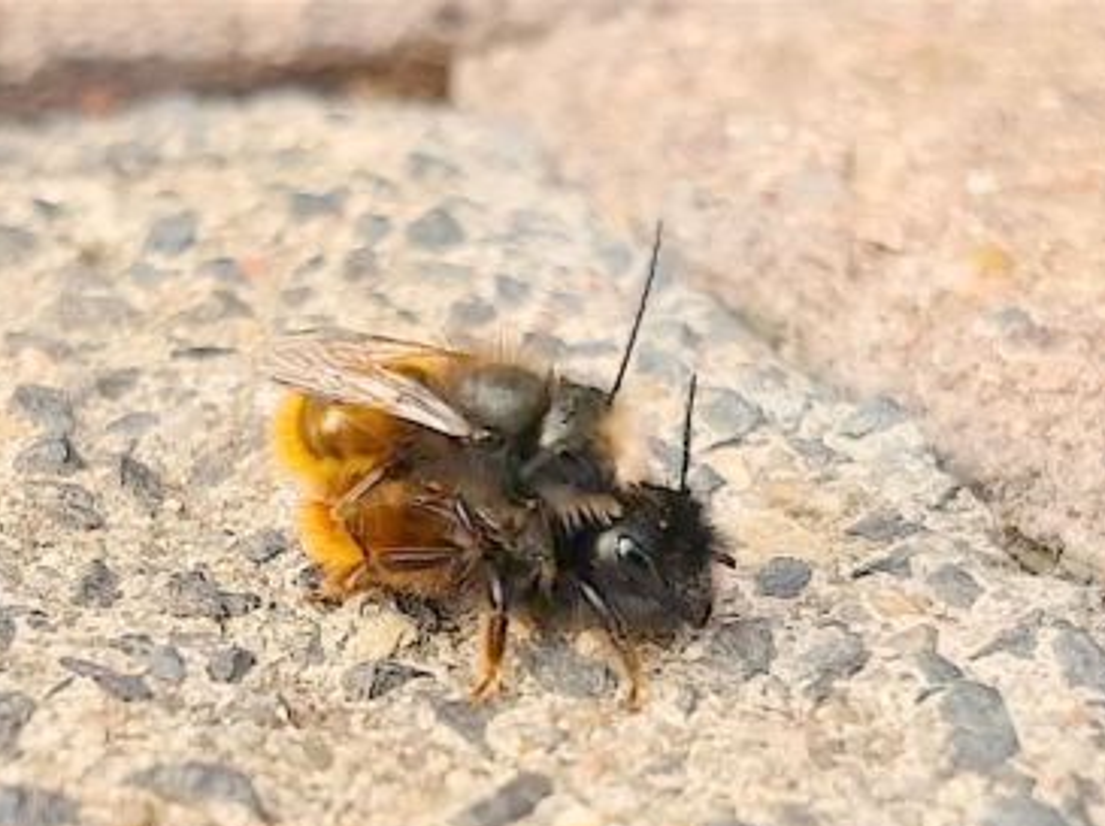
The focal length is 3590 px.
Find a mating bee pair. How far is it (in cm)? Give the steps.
Position in the image: (488, 491)
Endpoints: (264, 364), (712, 588)
Apparent size = sqrt((712 - 264)^2 + (588 - 364)^2) = 501 px
Physical size: about 1.4 cm
Depth = focal length * physical size / apparent size = 3590 * 1.4 / 501 = 10.0 cm
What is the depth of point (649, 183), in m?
0.12
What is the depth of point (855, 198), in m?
0.12
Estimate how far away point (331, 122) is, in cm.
12.3
